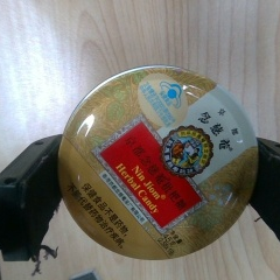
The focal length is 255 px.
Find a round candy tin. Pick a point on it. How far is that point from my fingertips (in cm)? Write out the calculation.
Where the fingertips would meet: at (149, 154), depth ≈ 11.2 cm
Round candy tin: at (159, 159), depth ≈ 8.3 cm
Ahead = object depth - fingertip depth = 8.3 - 11.2 = -2.9 cm
Right of the fingertips ≈ 0.1 cm
Down from the fingertips ≈ 0.0 cm
Straight-line distance = sqrt(ahead^2 + right^2 + down^2) = sqrt((-2.9)^2 + 0.1^2 + 0.0^2) = 2.9 cm
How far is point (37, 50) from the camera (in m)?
0.147
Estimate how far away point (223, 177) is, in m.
0.086
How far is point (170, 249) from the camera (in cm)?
9.0
